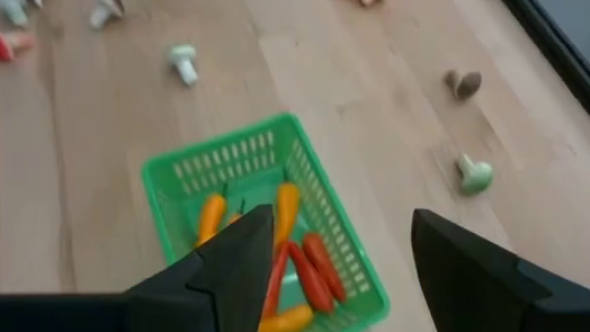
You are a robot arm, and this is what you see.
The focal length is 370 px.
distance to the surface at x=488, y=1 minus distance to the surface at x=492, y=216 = 11.1 cm.
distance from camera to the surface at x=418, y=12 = 40.1 cm.
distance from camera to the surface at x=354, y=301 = 25.1 cm.
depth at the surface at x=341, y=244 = 25.0 cm.
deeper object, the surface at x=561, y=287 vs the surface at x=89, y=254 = The surface at x=89, y=254.
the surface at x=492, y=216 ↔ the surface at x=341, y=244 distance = 14.9 cm.
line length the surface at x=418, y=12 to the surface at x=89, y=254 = 39.4 cm.
